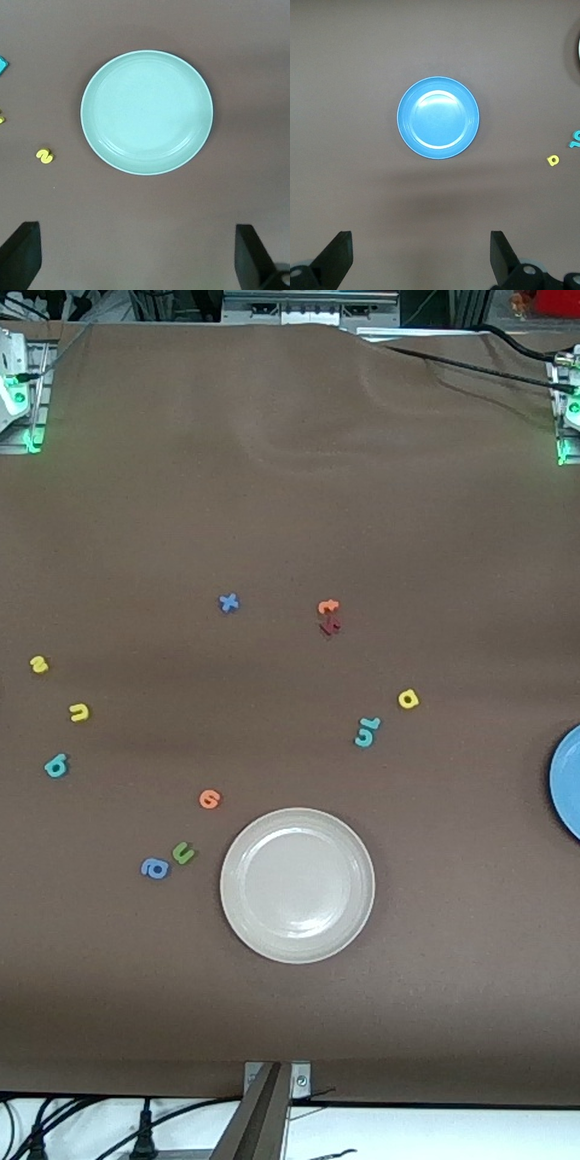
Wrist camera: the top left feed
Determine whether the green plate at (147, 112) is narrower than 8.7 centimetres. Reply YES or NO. NO
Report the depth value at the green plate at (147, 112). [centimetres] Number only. 51.9
